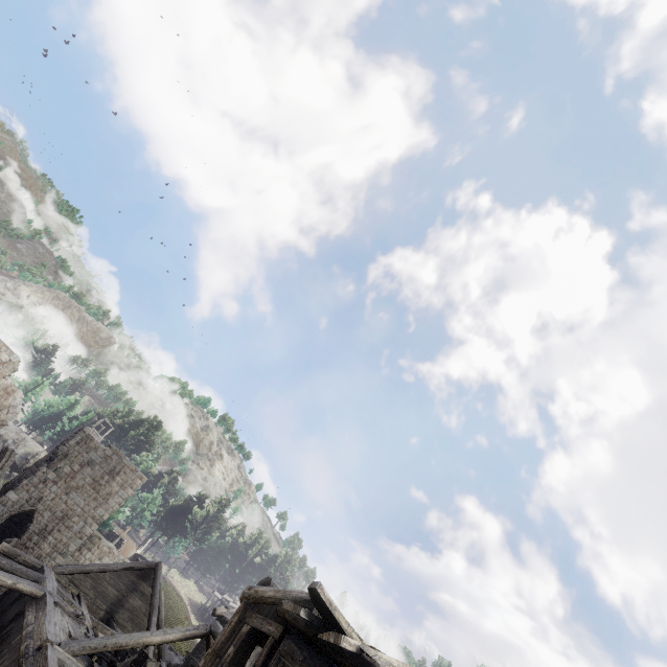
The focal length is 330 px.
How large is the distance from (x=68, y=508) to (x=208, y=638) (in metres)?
17.5

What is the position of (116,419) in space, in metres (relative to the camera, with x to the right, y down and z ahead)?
(-46.56, 18.86, 71.73)

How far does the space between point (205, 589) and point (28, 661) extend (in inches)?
3384

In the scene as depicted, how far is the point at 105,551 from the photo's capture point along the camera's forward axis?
25889 millimetres

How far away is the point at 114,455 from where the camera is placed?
26689 millimetres

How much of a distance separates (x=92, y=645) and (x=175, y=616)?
31.1 meters

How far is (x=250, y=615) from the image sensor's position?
7657 mm

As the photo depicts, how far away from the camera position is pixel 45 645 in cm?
1071

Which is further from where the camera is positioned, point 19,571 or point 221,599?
point 221,599

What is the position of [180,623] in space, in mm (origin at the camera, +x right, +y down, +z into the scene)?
(-16049, 30572, 34919)

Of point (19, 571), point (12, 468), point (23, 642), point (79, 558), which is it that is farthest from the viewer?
point (12, 468)

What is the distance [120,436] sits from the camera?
65.7 meters

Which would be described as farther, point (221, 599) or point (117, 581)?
point (221, 599)

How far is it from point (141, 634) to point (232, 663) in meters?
8.56

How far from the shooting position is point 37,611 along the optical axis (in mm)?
13222

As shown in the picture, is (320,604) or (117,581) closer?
(320,604)

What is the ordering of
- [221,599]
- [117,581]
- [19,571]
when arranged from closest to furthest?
[19,571], [117,581], [221,599]

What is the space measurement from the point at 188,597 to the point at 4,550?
167ft

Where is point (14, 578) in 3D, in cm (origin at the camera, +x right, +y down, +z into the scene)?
(-1327, 1025, 1385)

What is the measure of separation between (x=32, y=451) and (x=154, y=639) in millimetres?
54447

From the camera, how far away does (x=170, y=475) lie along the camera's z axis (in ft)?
230

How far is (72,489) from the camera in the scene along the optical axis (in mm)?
24509

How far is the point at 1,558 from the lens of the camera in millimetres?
15249
